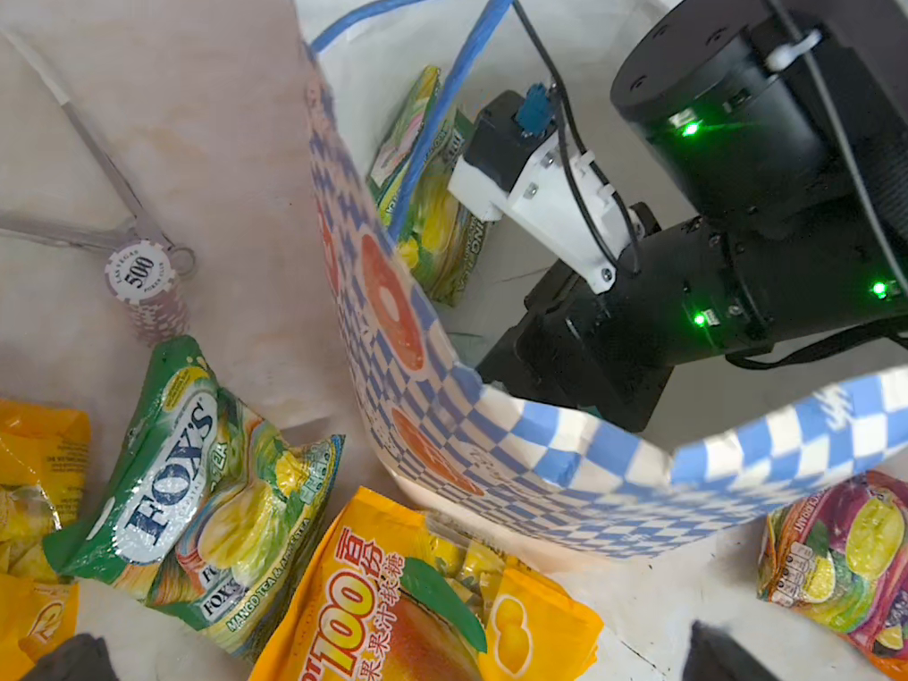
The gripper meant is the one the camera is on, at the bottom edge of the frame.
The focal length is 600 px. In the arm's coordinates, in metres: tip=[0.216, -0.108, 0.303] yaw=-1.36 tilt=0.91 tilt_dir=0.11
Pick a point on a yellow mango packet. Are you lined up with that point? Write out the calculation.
Yellow mango packet: at (424, 657)
Where the gripper would land if lowered straight down: (331, 639)
Offset right in the image ≈ 0.045 m
Offset up in the image ≈ -0.008 m
Image right, in the arm's axes = (cos(yaw), sin(yaw)) = (cos(-1.36), sin(-1.36)) = (0.209, -0.978)
Image up, in the arm's axes = (-sin(yaw), cos(yaw)) = (0.978, 0.209)
Move = offset right × image right + offset up × image up = 0.045 × (0.209, -0.978) + (-0.008) × (0.978, 0.209) = (0.002, -0.046) m
Goal = tip + move = (0.216, -0.108) + (0.002, -0.046) = (0.218, -0.154) m
Length of the move = √(0.002² + (-0.046)²) = 0.046 m
Lined up (within 0.02 m)? 0.046 ≥ 0.02, so no
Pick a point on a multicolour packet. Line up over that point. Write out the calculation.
Multicolour packet: at (860, 549)
Where the gripper would land if lowered straight down: (331, 639)
Offset right in the image ≈ 0.337 m
Offset up in the image ≈ 0.046 m
Image right, in the arm's axes = (cos(yaw), sin(yaw)) = (cos(-1.36), sin(-1.36)) = (0.209, -0.978)
Image up, in the arm's axes = (-sin(yaw), cos(yaw)) = (0.978, 0.209)
Move = offset right × image right + offset up × image up = 0.337 × (0.209, -0.978) + 0.046 × (0.978, 0.209) = (0.115, -0.320) m
Goal = tip + move = (0.216, -0.108) + (0.115, -0.320) = (0.331, -0.428) m
Length of the move = √(0.115² + (-0.320)²) = 0.340 m
Lined up already (within 0.02 m)? 0.340 ≥ 0.02, so no
